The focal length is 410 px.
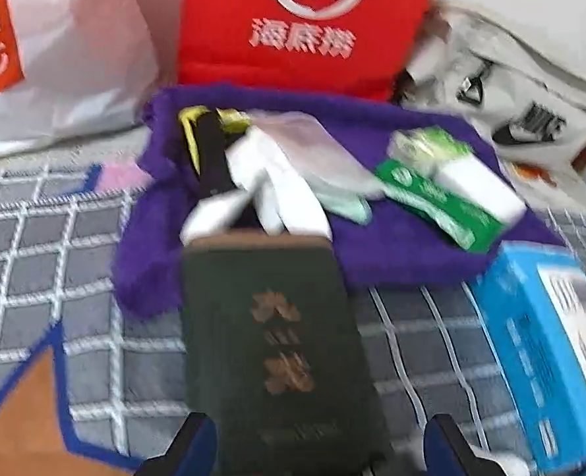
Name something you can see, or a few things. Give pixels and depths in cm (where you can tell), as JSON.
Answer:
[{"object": "green tissue packet", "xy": [442, 193], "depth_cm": 33.8}, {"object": "dark green box", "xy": [277, 355], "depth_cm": 15.8}, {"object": "white Miniso bag", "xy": [10, 32]}, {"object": "blue tissue pack", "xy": [557, 348], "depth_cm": 20.4}, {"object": "white glove", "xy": [274, 184], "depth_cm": 24.2}, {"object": "grey Nike bag", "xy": [518, 98], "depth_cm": 41.2}]

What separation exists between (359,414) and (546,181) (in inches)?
19.60

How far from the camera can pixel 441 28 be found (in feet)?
1.287

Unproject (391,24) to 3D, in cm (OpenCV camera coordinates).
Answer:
(9.0, -21.5, 35.0)

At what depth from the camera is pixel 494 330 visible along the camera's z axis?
10.36 inches

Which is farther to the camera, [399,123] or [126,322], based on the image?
[399,123]

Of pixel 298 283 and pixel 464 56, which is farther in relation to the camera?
pixel 464 56

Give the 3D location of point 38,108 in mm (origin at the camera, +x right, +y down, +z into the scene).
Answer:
(-199, -112, 264)

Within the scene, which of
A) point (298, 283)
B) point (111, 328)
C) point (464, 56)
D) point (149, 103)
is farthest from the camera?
point (464, 56)

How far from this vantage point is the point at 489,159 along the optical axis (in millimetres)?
397

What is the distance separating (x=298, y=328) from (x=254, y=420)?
0.148ft

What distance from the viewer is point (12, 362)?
7.19 inches

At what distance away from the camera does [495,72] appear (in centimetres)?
40.1

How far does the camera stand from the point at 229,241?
0.196 m

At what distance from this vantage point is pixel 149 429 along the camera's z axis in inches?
6.90

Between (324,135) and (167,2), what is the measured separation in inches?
8.25

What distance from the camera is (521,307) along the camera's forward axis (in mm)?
236
